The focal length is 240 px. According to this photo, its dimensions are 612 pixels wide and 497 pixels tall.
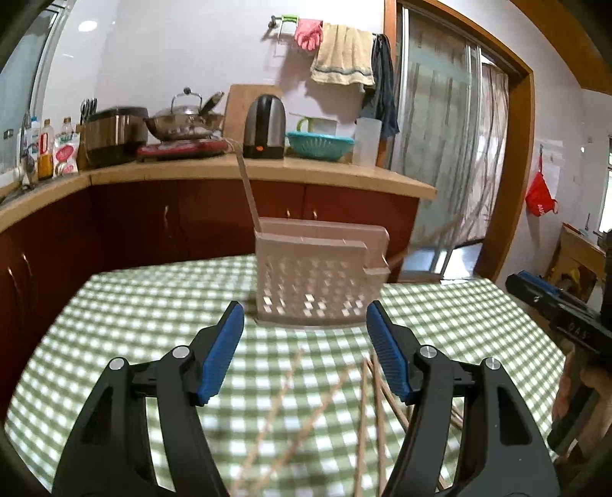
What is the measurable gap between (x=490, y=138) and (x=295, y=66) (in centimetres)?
167.8

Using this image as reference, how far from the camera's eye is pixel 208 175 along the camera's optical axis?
56.5cm

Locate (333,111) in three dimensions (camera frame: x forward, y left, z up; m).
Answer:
(1.033, -0.139, 0.672)

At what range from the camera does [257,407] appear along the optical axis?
0.694 ft

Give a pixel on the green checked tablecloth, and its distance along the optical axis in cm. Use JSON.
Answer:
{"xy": [134, 306], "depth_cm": 31.5}

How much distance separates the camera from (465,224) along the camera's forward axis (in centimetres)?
171.2

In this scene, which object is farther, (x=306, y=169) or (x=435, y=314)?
(x=306, y=169)

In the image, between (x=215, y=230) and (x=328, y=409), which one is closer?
(x=328, y=409)

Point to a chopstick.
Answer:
(249,191)

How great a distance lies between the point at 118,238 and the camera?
2.005 feet

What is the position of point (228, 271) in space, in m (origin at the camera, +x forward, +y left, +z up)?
(0.472, 0.161, -0.051)

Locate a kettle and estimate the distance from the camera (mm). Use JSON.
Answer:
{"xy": [266, 132], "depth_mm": 682}

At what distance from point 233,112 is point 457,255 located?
6.832ft

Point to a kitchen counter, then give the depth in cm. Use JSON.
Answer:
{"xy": [268, 168], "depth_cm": 57.7}

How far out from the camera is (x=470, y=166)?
1318 millimetres

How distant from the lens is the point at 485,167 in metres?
1.502

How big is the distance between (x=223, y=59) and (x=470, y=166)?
1.700 meters

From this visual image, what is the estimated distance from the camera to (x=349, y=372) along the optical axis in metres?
0.270

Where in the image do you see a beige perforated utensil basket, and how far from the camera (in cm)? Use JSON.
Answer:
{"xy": [318, 283], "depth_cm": 30.3}

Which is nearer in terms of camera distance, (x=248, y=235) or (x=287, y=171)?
(x=287, y=171)

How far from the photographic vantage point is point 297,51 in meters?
0.874

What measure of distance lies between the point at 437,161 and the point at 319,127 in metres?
1.047
